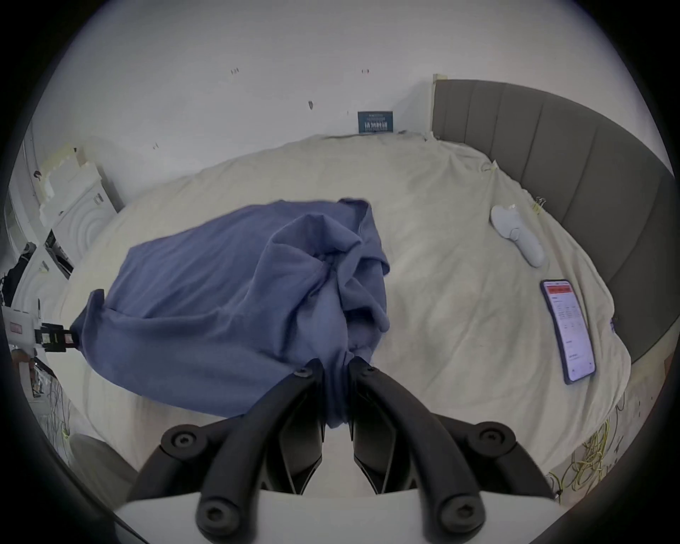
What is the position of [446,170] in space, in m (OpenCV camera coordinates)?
(0.264, -0.254, 0.415)

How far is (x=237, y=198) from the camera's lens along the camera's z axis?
1.426ft

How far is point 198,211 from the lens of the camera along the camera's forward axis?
1.410 feet

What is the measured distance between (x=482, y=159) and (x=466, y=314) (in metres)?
0.511

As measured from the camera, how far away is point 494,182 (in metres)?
0.359

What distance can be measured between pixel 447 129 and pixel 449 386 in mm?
886

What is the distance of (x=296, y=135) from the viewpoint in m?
0.851

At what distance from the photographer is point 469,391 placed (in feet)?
0.497

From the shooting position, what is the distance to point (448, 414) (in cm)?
14.3

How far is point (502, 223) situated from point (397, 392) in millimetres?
351

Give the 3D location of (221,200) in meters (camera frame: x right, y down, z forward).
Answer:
(-0.313, -0.189, 0.448)

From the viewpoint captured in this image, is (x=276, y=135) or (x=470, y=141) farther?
(x=276, y=135)

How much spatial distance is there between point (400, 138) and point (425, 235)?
62.8cm

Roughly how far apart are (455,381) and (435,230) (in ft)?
0.716

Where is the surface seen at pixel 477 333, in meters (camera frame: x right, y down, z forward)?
(0.155, 0.069, 0.187)

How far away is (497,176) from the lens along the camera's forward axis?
37.1 centimetres

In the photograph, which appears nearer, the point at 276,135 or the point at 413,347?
the point at 413,347

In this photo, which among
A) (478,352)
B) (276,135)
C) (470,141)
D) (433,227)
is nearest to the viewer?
(478,352)

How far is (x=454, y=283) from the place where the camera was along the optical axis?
230 millimetres

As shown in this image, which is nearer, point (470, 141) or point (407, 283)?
point (407, 283)

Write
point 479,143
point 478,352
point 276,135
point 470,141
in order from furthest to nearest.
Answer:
1. point 276,135
2. point 470,141
3. point 479,143
4. point 478,352

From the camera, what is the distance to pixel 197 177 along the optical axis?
2.346 ft

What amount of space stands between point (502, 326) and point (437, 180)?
33.6 cm
